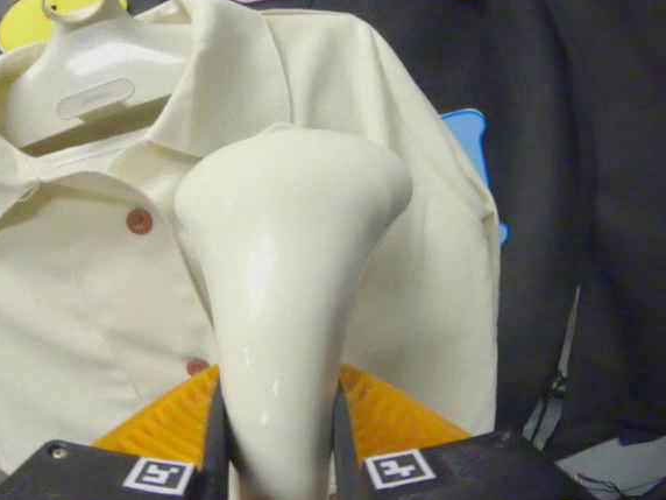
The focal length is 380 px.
Operator: From the camera's viewpoint, is the spot at [63, 329] closer in than the spot at [247, 363]? True or false?
Robot: false
Operator: Where in the image can you see a cream shirt? Not visible? Then just say "null".
Robot: [54, 291]
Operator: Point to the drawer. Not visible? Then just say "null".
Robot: null
